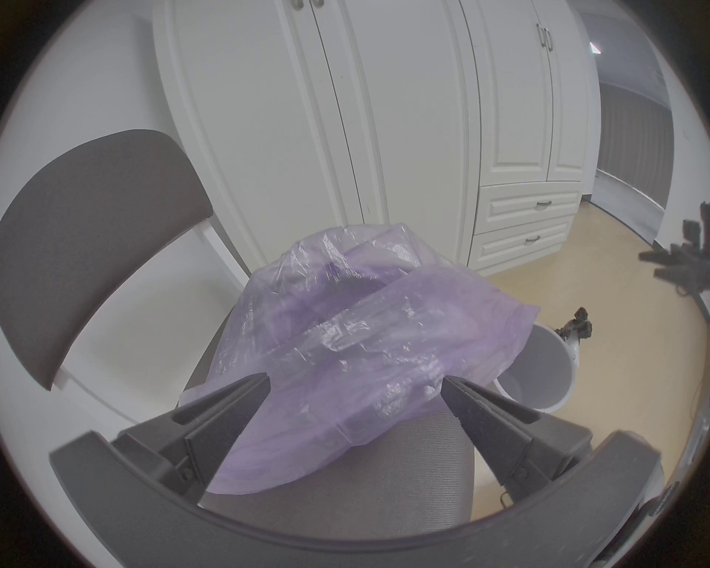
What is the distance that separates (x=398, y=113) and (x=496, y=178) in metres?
0.398

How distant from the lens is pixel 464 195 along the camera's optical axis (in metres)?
0.534

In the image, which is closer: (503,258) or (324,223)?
(324,223)

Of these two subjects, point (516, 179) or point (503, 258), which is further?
point (503, 258)

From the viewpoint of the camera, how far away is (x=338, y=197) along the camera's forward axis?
19.37 inches

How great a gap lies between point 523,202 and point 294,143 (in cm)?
83.2

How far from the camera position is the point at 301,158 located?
16.16 inches

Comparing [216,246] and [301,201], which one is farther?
[301,201]

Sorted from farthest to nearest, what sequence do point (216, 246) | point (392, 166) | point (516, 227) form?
point (516, 227) > point (392, 166) > point (216, 246)

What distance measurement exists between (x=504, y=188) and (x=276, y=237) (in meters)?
0.784

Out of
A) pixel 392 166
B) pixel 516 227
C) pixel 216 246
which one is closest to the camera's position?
pixel 216 246

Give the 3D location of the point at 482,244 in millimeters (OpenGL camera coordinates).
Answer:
(516, 163, -676)

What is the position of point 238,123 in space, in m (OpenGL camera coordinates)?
(-0.272, 0.378, -0.321)

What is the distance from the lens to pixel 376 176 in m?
0.470

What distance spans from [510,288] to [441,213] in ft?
1.737

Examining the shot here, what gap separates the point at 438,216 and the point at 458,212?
78mm

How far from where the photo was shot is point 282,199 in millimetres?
467

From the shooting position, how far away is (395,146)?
42.4 centimetres

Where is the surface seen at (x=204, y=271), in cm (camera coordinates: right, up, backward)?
(-55.5, 5.0, -59.6)

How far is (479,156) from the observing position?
45.4 cm

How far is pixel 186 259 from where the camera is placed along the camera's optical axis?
517mm

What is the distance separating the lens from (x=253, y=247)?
1.759 feet

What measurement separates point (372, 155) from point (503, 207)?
0.525 m
